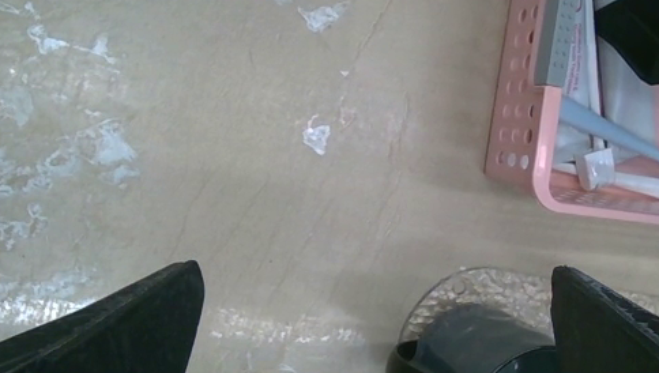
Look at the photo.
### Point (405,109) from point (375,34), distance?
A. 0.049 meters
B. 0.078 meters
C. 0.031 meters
A

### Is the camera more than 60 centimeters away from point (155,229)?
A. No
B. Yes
A

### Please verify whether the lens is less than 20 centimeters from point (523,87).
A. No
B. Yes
A

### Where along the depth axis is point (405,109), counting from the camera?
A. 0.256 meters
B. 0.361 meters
B

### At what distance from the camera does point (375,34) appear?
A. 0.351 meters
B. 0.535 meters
A

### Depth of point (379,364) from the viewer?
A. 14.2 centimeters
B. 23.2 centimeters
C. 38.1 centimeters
C

